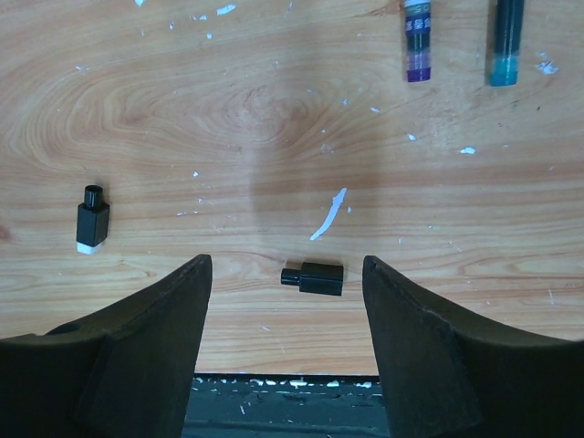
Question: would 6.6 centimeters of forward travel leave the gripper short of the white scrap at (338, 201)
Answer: no

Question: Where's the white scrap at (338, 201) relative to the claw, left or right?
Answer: right

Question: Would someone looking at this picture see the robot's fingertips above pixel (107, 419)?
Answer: yes

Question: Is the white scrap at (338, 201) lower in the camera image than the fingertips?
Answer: no

